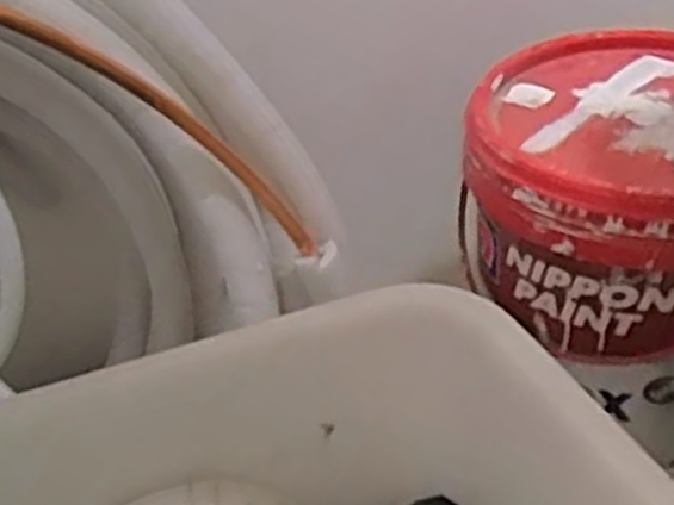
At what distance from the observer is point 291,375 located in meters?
0.619

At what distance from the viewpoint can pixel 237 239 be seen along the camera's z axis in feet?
2.189

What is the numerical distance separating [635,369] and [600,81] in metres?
0.276

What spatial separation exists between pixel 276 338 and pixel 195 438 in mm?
82

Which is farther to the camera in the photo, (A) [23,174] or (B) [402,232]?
(B) [402,232]

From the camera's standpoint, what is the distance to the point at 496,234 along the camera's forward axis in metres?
0.895

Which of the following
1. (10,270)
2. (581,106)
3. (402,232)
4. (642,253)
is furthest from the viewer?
(402,232)

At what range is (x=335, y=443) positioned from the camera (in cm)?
63.7

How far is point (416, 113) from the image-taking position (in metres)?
1.125

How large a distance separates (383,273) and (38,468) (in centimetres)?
62.2

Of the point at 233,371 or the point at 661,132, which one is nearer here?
the point at 233,371

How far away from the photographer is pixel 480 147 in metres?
0.872

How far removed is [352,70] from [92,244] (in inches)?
14.45

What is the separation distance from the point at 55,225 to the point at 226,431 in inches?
13.31

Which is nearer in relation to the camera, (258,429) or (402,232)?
(258,429)

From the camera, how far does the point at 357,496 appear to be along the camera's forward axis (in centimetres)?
64.9

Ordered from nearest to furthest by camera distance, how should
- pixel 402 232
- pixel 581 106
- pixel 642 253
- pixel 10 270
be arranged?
pixel 10 270, pixel 642 253, pixel 581 106, pixel 402 232

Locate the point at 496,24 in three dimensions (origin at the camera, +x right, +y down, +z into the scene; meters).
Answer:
(0.191, -0.276, 1.150)

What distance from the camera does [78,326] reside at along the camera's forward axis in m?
0.894

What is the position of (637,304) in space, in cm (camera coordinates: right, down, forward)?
(25.2, 4.3, 83.4)

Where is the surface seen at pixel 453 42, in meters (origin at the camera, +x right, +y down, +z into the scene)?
(0.137, -0.251, 1.128)

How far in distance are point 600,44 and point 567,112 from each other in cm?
13.2

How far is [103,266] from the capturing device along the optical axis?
0.912 meters
